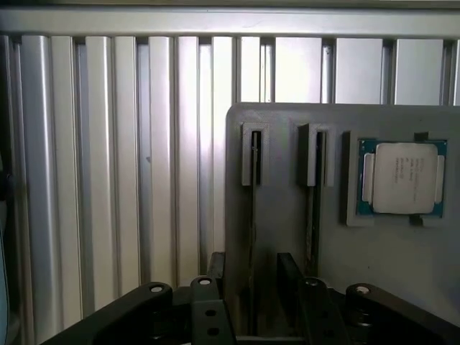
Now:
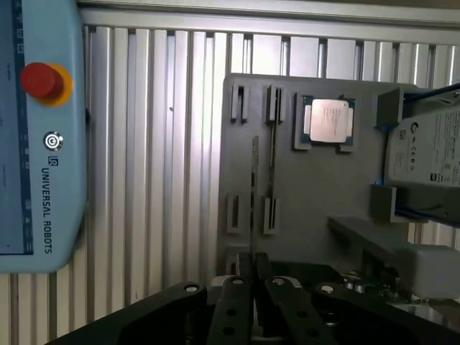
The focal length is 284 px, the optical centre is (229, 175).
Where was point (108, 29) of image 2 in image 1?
[41, 38]
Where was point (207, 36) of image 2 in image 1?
[200, 42]
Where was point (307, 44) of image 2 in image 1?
[364, 48]
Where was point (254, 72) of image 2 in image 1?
[277, 97]
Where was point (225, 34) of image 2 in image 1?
[229, 39]
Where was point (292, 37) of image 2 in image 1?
[338, 38]
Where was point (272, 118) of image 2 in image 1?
[311, 183]
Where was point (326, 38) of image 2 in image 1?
[395, 38]
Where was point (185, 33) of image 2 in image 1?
[165, 39]
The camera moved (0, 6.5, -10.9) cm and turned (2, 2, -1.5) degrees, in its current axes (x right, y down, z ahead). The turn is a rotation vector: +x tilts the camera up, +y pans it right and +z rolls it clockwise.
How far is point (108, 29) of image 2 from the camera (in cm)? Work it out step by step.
Same point in image 1: (41, 38)
Lens distortion: small
With the camera's turn undone = (41, 38) rotated by (-2, -2, 1.5) degrees = (33, 42)
Parallax in x = 33 - 108 = -75 px
Pixels from centre = 33 - 229 = -196 px
Depth = (focal length × move right - pixels from centre × move ahead) / parallax = (284 × 0 - (-196) × (-10.9)) / (-75) = (0 - 2136.4) / (-75) = -2136.4 / (-75) = 28.5 cm
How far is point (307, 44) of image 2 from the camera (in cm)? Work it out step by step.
Same point in image 1: (364, 48)
Lens distortion: small
With the camera's turn undone = (364, 48) rotated by (-2, -2, 1.5) degrees = (353, 65)
Parallax in x = 353 - 307 = 46 px
Pixels from centre = 353 - 229 = 124 px
Depth = (focal length × move right - pixels from centre × move ahead) / parallax = (284 × 0 - 124 × (-10.9)) / 46 = (0 - (-1351.6)) / 46 = 1351.6 / 46 = 29.4 cm
